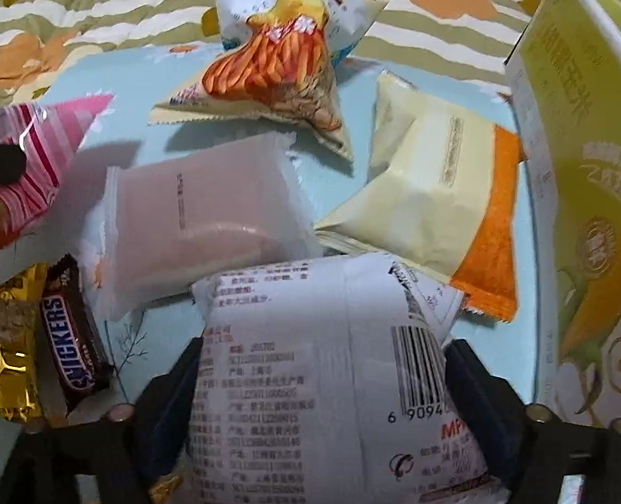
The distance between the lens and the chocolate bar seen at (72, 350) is 12.9 centimetres.
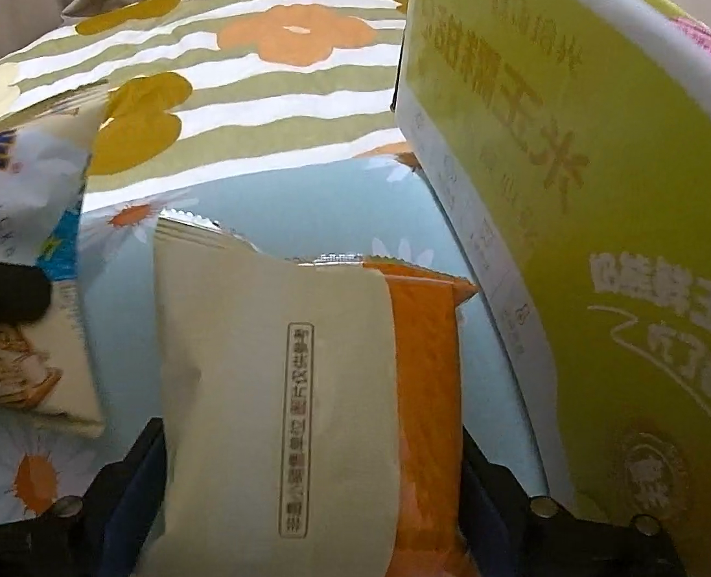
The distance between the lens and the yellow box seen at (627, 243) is 7.1 centimetres.
